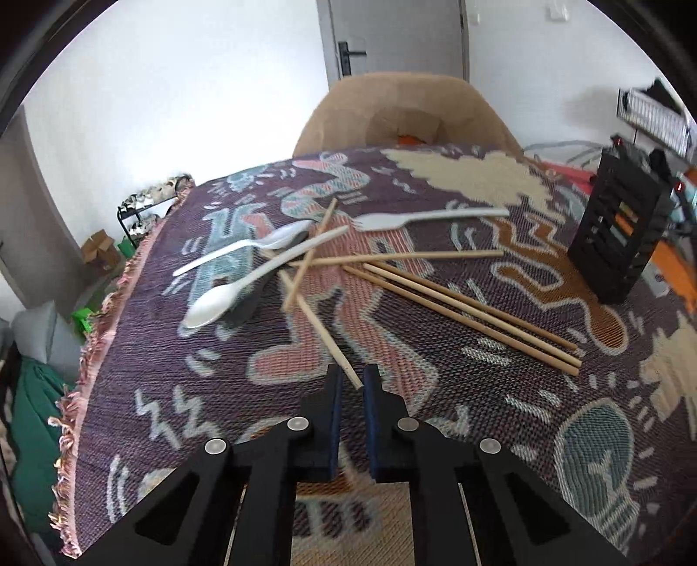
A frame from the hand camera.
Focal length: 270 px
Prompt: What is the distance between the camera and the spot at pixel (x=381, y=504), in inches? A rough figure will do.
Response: Roughly 4 in.

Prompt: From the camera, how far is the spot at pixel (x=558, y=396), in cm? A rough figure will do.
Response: Approximately 12 cm.

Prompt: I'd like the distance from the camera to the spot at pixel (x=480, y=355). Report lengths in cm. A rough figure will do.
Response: Estimated at 15 cm.

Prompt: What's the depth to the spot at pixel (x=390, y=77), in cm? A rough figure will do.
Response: Roughly 51 cm.

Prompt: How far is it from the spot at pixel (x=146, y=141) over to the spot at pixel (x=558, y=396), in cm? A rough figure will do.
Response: Straight line: 218 cm.

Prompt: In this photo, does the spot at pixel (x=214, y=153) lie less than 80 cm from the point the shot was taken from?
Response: No.

